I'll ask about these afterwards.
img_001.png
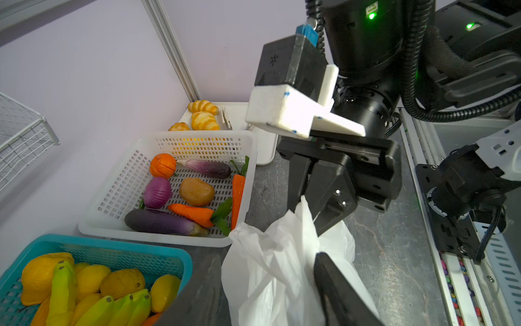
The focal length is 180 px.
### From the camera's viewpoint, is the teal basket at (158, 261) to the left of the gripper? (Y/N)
Y.

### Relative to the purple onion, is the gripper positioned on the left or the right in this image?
Right.

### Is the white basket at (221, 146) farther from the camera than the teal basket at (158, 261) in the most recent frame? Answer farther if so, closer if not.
Farther.

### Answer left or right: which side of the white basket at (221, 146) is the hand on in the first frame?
Right.

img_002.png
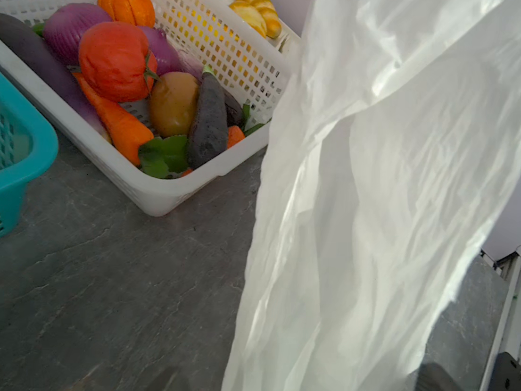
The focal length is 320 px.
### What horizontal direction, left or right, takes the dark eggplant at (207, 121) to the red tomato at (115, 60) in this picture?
Left.

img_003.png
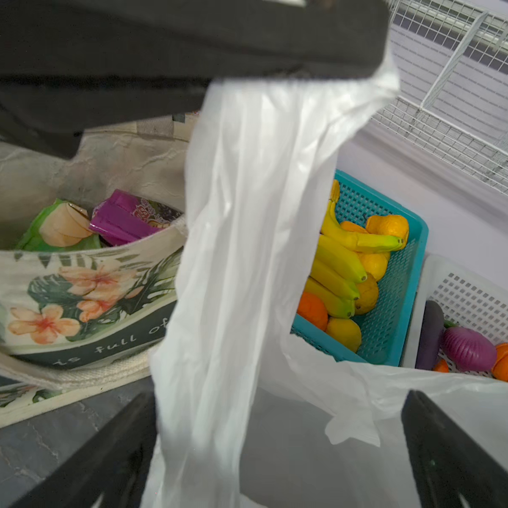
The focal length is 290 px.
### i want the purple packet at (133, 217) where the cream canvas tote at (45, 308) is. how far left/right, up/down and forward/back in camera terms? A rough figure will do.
Left 1 cm, down 7 cm and back 9 cm.

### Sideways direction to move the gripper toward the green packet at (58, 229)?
Left.

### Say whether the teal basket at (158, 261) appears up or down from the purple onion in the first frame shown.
Down.

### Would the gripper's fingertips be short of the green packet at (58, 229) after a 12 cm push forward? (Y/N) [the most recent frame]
Y.

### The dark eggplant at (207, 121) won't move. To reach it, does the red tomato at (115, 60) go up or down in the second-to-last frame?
Down.

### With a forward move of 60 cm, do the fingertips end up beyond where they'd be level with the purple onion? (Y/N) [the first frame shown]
Y.

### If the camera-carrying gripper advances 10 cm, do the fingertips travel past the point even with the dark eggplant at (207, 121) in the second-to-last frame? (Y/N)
N.

